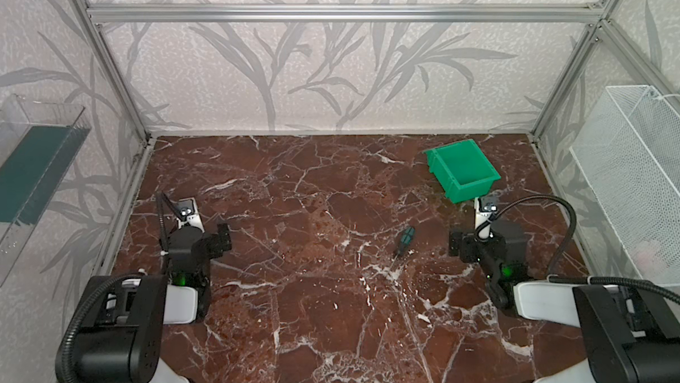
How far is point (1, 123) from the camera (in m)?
0.737
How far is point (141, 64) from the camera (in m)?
1.087
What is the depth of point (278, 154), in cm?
119.1
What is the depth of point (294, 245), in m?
1.004
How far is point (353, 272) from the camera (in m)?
0.958
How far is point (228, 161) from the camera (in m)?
1.173
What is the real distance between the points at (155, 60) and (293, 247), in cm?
60.1
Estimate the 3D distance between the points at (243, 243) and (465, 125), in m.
0.755
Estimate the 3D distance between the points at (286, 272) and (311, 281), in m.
0.062
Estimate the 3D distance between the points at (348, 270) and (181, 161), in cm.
57.1
